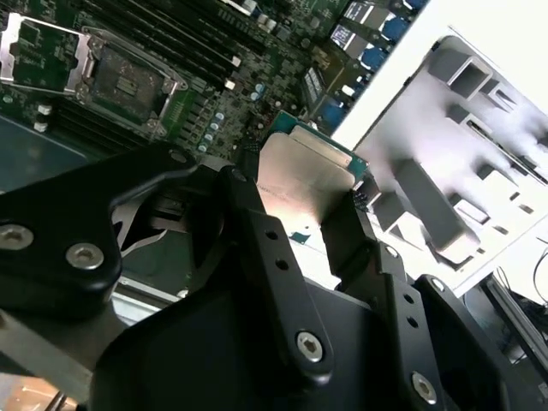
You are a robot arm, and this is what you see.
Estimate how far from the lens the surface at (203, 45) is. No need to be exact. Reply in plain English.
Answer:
In camera coordinates, the surface at (203, 45) has a depth of 31 centimeters.
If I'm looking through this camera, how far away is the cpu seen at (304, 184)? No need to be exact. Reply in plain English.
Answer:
Looking through the camera, the cpu seen at (304, 184) is about 15 centimeters away.
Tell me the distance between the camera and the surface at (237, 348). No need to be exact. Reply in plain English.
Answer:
The estimated depth of the surface at (237, 348) from the camera is 6 centimeters.
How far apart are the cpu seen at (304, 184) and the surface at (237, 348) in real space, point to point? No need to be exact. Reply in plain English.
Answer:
Measured in 3D, the distance from the cpu seen at (304, 184) to the surface at (237, 348) is 9 centimeters.
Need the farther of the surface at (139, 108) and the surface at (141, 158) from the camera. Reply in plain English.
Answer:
Ranking the surface at (139, 108) and the surface at (141, 158) by depth, the farther comes out as the surface at (139, 108).
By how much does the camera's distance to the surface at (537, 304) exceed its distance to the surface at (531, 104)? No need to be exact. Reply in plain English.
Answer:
Depth-wise, the surface at (537, 304) exceeds the surface at (531, 104) by 128 centimeters.
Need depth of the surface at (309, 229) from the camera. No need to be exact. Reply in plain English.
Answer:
The surface at (309, 229) appears at a camera distance of 16 centimeters.
